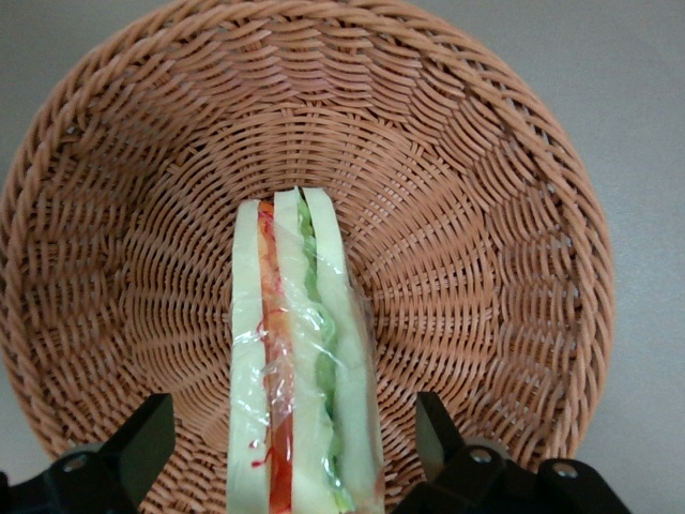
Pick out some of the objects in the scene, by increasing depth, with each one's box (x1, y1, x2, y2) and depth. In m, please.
- wrapped sandwich: [227, 188, 383, 514]; 0.133 m
- brown wicker basket: [0, 0, 613, 513]; 0.215 m

